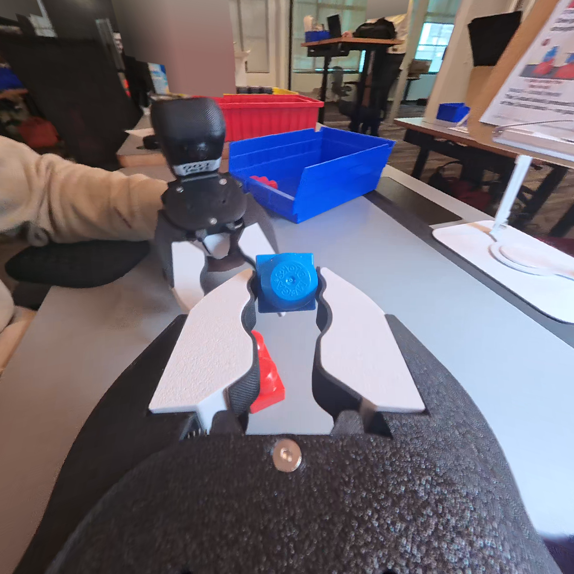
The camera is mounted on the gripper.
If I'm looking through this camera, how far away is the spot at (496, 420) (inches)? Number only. 8.1
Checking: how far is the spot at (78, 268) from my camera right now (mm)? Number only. 314
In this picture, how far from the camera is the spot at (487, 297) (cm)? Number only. 31.4
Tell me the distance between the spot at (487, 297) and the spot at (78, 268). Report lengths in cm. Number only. 53.5
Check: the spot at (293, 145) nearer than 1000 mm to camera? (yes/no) Yes.
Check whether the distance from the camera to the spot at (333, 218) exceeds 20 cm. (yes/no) Yes.
